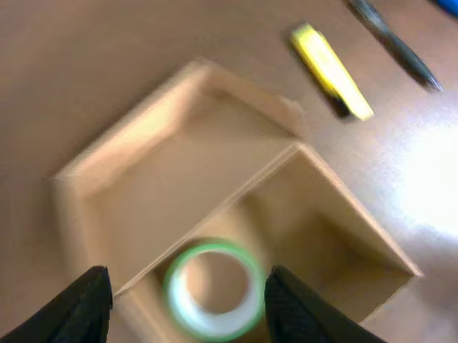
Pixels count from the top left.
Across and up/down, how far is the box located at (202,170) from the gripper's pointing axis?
Right: 0.008 meters / down: 0.048 meters
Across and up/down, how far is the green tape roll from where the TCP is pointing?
Right: 0.019 meters / down: 0.209 meters
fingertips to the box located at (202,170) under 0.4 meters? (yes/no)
Yes
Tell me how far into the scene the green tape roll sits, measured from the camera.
Around 0.315 meters
